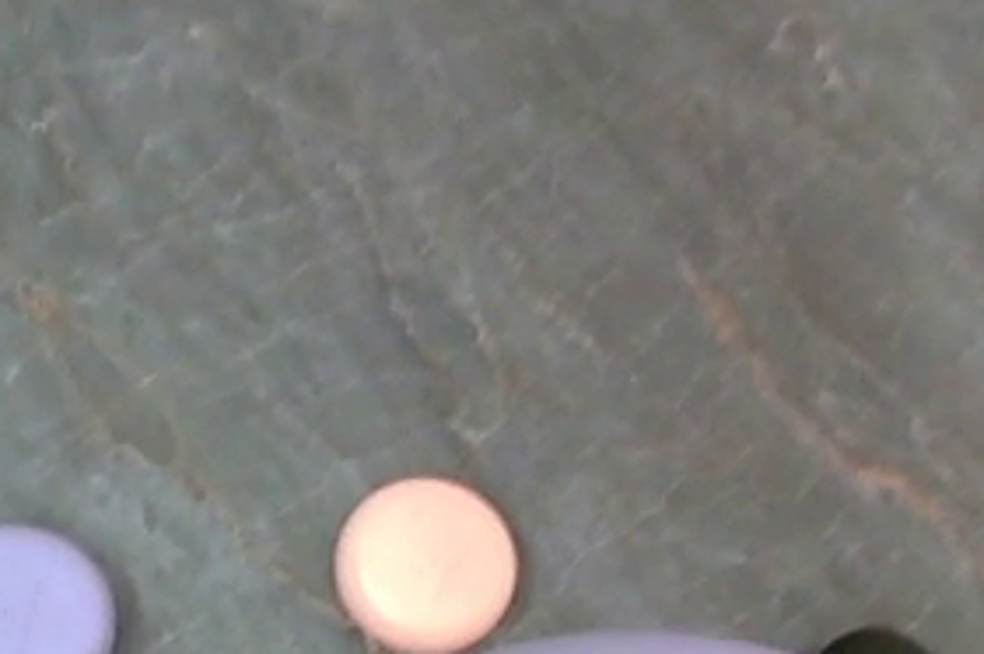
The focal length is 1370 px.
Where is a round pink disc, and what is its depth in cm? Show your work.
Position in the image: (425, 550)
Edges: (364, 503), (487, 627)
Apparent size = √((487 − 364)² + (627 − 503)²) = 175 px
Real size ≈ 4.7 cm
Depth = focal length × real size / apparent size = 1370 × 4.7 / 175 = 36.8 cm
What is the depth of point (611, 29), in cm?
49.0
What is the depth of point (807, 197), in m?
0.498
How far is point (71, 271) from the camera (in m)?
0.380
